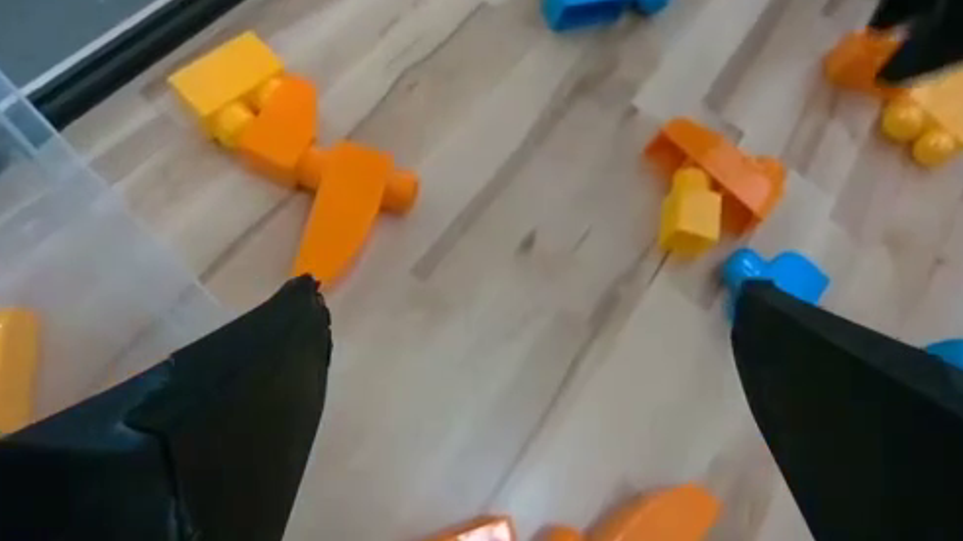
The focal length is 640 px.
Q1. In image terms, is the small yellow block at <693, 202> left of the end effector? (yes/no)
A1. No

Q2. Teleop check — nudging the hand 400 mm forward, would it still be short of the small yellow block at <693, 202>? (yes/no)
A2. No

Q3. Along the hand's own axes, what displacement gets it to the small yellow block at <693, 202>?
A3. Right by 136 mm, then down by 97 mm, then forward by 311 mm

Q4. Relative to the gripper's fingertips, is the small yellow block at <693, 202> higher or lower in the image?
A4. Higher

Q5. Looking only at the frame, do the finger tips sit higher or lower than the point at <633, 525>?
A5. Higher

